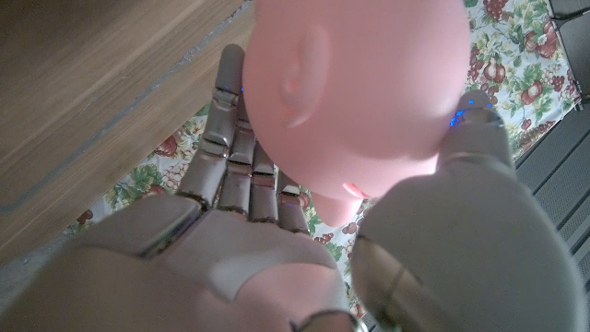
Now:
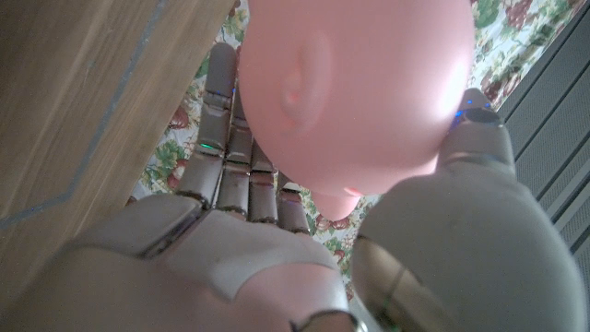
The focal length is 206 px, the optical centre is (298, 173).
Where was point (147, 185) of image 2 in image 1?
[109, 203]
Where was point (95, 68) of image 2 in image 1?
[97, 103]
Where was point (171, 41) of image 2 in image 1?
[181, 88]
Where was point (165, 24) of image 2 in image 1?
[179, 75]
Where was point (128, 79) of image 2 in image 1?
[127, 112]
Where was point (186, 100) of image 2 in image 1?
[180, 132]
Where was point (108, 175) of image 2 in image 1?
[71, 189]
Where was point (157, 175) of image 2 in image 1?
[124, 195]
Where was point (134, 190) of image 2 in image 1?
[94, 205]
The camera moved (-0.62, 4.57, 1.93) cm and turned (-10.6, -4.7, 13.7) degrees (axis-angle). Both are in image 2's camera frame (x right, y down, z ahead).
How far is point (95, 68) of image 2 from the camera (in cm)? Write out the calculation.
Match in image 1: (97, 103)
Lens distortion: small, but non-square pixels can throw off triangulation
Depth by eye ≈ 24.9 cm
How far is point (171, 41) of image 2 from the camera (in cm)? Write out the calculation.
Match in image 1: (181, 88)
Lens distortion: small, but non-square pixels can throw off triangulation
Depth by eye ≈ 36.3 cm
